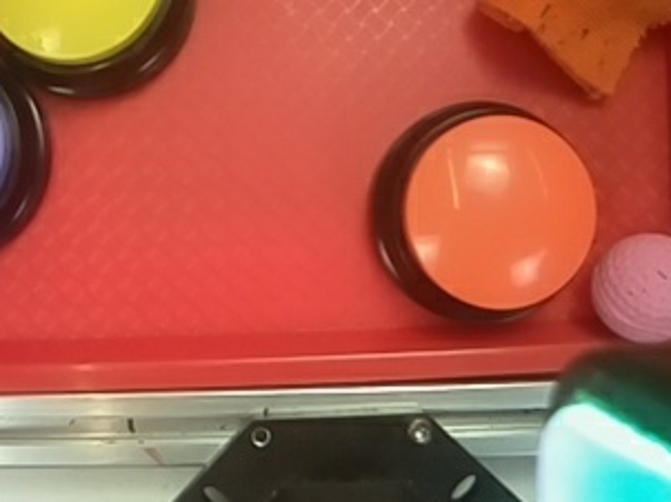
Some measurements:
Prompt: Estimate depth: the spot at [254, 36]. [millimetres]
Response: 302

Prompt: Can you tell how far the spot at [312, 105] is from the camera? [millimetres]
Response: 304

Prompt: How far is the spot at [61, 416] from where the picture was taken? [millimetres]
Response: 289

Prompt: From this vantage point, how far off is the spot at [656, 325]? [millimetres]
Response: 292

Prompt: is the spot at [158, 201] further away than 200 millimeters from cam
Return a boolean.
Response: true

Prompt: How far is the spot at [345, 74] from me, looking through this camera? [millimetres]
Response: 305

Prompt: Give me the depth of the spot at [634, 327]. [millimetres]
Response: 294

